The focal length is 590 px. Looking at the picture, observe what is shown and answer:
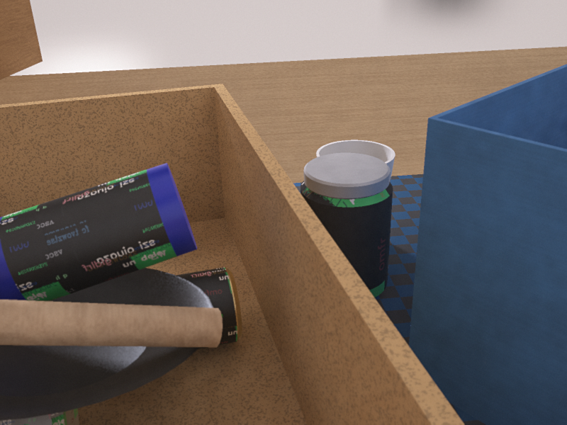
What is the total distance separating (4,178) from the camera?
64.9 centimetres

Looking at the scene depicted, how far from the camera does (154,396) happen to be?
46.6 centimetres

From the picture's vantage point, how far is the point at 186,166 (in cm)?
69.9

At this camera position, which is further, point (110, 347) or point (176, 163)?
point (176, 163)

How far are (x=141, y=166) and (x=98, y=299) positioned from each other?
0.814 ft

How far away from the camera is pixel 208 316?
1.188 feet

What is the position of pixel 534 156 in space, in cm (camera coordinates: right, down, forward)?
(14.5, -3.2, 33.8)

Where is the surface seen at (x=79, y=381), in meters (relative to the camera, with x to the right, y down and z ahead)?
(-0.126, 0.104, 0.362)

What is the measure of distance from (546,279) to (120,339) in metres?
0.257

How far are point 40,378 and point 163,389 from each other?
0.128m

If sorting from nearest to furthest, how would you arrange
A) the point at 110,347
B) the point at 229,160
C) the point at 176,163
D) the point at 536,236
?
1. the point at 536,236
2. the point at 110,347
3. the point at 229,160
4. the point at 176,163

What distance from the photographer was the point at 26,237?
386mm

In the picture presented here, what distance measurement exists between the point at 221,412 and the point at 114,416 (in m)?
0.082

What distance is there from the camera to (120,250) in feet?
1.297

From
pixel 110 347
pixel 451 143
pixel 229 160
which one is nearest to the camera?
pixel 451 143

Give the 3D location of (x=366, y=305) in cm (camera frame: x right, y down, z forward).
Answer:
(4.1, 4.5, 28.6)

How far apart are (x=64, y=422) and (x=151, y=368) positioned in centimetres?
7.5

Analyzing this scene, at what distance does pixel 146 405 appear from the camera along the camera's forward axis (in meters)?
0.458

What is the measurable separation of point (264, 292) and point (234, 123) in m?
0.164

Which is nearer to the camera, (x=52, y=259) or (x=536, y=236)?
(x=536, y=236)

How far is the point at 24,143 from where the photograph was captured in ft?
2.096

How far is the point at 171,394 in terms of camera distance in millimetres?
467

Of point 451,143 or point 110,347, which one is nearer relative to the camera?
point 451,143
